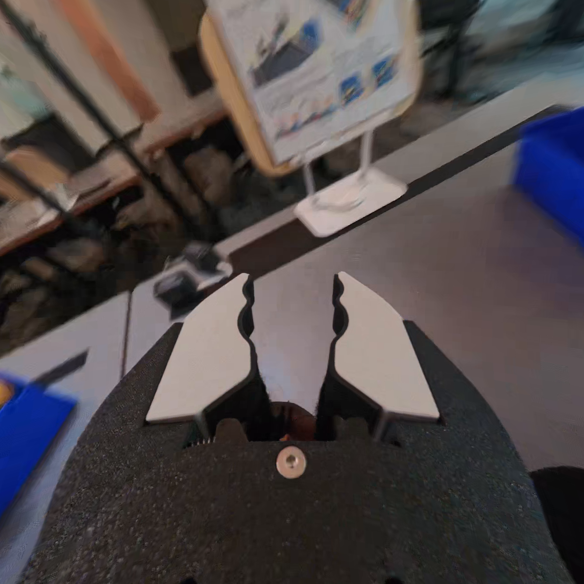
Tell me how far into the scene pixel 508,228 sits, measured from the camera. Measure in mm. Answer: ~413 mm
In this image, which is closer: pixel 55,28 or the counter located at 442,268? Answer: The counter located at 442,268
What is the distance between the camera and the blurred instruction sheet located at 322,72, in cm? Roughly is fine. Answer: ~40 cm
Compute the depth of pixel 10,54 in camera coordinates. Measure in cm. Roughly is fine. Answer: ~393 cm
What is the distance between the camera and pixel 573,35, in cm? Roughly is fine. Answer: ~207 cm
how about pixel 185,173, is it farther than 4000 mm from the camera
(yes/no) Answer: No
